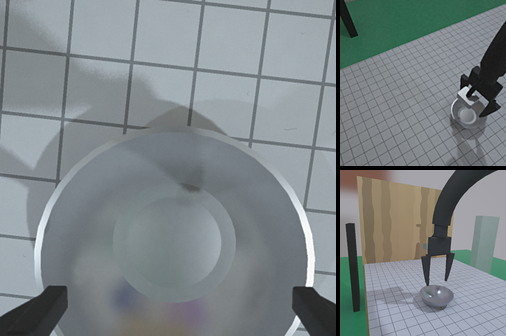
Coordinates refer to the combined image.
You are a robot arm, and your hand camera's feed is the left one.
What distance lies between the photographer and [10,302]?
21.2 centimetres

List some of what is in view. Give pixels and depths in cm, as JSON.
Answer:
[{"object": "bowl", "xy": [175, 239], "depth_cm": 20.2}]

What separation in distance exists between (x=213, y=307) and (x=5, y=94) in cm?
17.2

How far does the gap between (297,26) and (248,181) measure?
93mm

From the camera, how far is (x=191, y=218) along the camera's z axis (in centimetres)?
20.0

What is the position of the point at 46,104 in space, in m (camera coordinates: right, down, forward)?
(-0.070, -0.037, 0.201)

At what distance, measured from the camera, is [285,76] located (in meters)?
0.196

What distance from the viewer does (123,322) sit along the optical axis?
0.194 meters

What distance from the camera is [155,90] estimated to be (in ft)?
0.651

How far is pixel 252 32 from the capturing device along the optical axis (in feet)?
0.637

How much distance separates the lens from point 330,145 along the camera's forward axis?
199 mm

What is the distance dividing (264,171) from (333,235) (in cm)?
7.6

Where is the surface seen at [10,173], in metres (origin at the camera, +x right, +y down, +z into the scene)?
(-0.093, 0.003, 0.205)

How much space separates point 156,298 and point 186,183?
2.80 inches

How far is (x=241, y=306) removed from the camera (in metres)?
0.192
